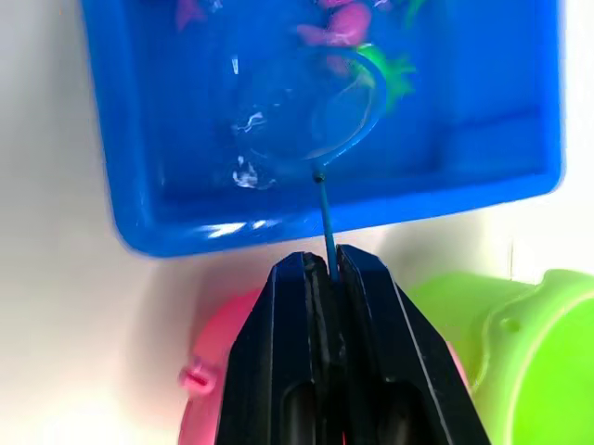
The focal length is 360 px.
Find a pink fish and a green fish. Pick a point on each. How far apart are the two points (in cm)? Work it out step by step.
Pink fish: at (349, 23), depth ≈ 18.3 cm
Green fish: at (394, 69), depth ≈ 19.7 cm
Difference in the image plane ≈ 3.2 cm
Depth difference = 19.7 - 18.3 = 1.4 cm
Distance = √(difference in the image plane² + depth difference²) = √(3.2² + 1.4²) = 3.5 cm
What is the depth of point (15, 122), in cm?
14.5
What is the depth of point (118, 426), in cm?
16.8
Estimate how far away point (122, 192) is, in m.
0.104
